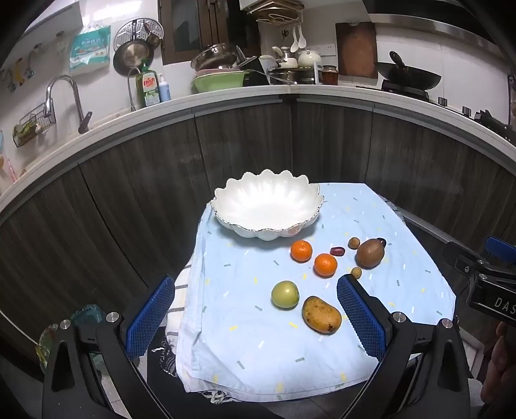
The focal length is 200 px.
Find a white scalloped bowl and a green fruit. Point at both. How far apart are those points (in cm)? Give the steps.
White scalloped bowl: pixel (266, 205), depth ~ 57.4 cm
Green fruit: pixel (285, 294), depth ~ 30.3 cm
Gap across the image ~ 16.3 cm
Depth gap = 57.4 - 30.3 = 27.1 cm
Distance = sqrt(gap across the image**2 + depth gap**2) = sqrt(16.3**2 + 27.1**2) = 31.6 cm
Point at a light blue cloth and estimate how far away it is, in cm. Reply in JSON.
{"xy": [251, 349], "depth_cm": 26.1}
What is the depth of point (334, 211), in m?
0.527
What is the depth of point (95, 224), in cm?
48.3
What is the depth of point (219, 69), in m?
0.754
